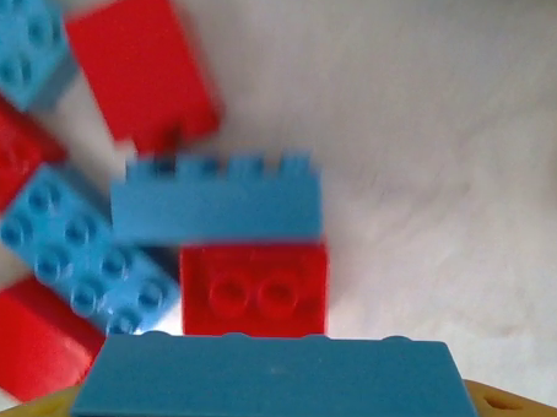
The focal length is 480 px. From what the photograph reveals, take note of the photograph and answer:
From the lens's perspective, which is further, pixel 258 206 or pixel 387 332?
pixel 387 332

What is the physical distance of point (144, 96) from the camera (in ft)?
0.46

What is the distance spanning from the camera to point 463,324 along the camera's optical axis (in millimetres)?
175

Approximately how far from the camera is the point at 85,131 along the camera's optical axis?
0.17 metres

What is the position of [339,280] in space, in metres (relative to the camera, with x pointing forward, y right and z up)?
(0.176, 0.022, -0.026)

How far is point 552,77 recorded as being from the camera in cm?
16.1

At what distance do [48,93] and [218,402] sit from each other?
0.14m

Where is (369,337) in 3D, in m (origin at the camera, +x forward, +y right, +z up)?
(0.179, 0.034, -0.048)

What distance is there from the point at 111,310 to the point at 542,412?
0.433 ft

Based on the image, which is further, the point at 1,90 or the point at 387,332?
the point at 387,332

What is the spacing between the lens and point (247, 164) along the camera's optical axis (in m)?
0.14

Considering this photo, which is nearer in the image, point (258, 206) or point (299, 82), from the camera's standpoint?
point (258, 206)

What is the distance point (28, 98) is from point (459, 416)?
0.15 metres

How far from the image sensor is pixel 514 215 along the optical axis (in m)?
0.17

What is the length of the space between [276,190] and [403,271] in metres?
0.06

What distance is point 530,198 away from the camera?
0.548 ft

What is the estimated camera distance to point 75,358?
0.15 m
